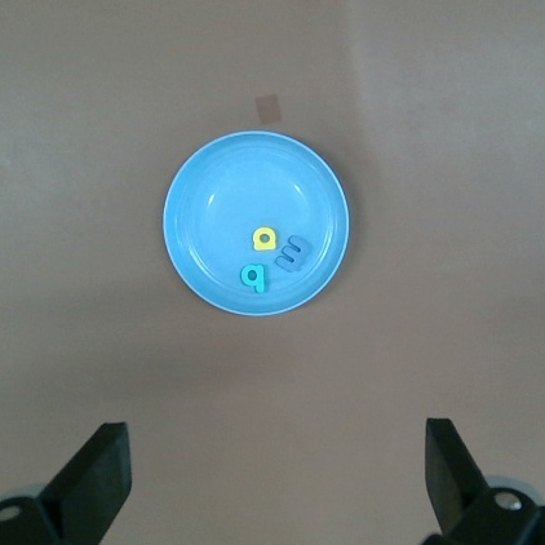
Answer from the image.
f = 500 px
Hey, is the hand aimed at the blue plate at (248, 182) to within about 2 inches?
A: Yes B: No
B: No
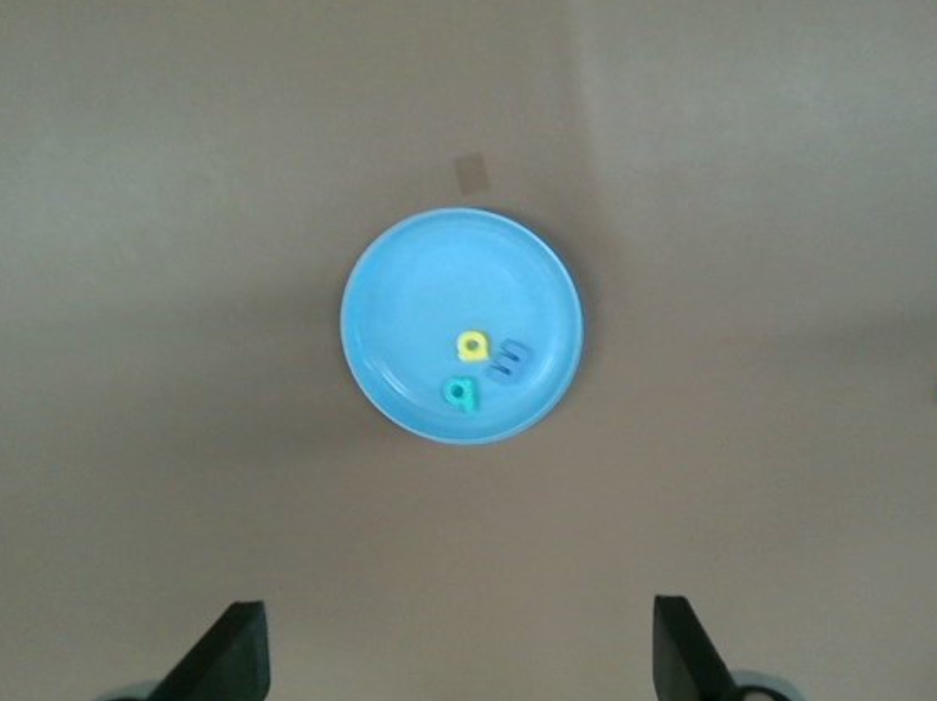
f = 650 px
Hey, is the hand aimed at the blue plate at (460, 323) to within about 1.4 inches?
A: Yes B: No
B: No
